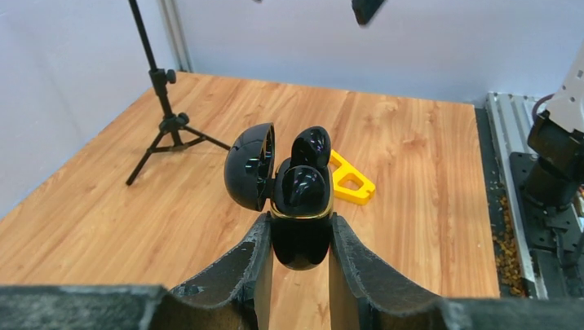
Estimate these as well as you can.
What's the depth of point (258,54) in this frame? Measure in mm. Number only.
Answer: 846
Is the distance from the camera to point (493,266) greater than the distance to point (417,59)? Write 1 for yes and 0 for no.
Answer: 0
distance from camera to point (28,33)? Measure in mm. Number only.
Answer: 550
Who's farther from the camera here, point (119,50) or point (159,238)?
Answer: point (119,50)
Not the pixel distance, the real one: how far is point (493,266) from point (417,59)? Measure in mm. Number only.
Answer: 472
What's the range from the camera to point (554,2)? Measure in mm. Number only.
Answer: 612
